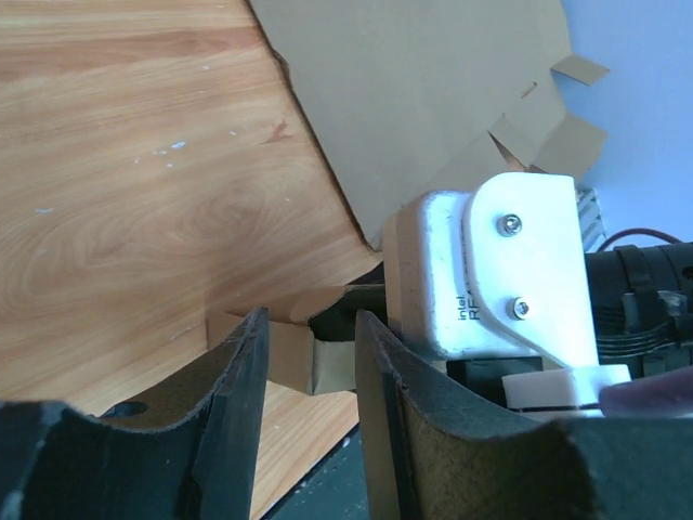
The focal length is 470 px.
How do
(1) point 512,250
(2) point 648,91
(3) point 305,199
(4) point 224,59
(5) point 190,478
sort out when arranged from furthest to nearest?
(2) point 648,91, (3) point 305,199, (4) point 224,59, (1) point 512,250, (5) point 190,478

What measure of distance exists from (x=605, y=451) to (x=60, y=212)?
0.231 m

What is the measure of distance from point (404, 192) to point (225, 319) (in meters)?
0.204

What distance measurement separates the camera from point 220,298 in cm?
26.1

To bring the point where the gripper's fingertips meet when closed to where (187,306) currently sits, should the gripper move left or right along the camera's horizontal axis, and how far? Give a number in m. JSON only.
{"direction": "left", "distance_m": 0.074}

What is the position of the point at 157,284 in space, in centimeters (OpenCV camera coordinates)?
(-9.8, 1.3, 23.5)

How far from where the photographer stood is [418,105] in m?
0.423

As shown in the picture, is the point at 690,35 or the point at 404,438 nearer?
the point at 404,438

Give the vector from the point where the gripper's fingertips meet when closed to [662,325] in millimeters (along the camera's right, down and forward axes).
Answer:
(119, 4, 17)

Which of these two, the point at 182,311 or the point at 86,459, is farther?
the point at 182,311

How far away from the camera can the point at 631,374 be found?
169 millimetres

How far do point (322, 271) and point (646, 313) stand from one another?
19.4 cm

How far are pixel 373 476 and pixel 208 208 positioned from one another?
0.197 meters

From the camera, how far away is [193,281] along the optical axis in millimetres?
249

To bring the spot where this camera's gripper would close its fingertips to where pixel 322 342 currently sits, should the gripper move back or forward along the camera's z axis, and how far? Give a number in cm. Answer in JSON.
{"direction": "forward", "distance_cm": 4.3}

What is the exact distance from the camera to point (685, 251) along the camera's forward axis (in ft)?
0.576

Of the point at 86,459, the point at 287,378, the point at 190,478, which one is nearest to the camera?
the point at 86,459

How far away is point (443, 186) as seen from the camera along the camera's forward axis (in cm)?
43.3

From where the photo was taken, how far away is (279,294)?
291 mm

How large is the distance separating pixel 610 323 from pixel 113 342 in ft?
0.690

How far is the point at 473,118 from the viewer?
49.4cm

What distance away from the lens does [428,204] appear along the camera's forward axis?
0.121m

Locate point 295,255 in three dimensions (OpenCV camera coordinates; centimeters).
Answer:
(-3.4, -0.3, 30.4)

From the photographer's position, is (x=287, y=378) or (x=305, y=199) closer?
(x=287, y=378)

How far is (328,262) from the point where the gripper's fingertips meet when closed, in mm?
177

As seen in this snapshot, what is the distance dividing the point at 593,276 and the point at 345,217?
191 millimetres

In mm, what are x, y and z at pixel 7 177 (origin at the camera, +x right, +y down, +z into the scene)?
(-147, -36, 192)
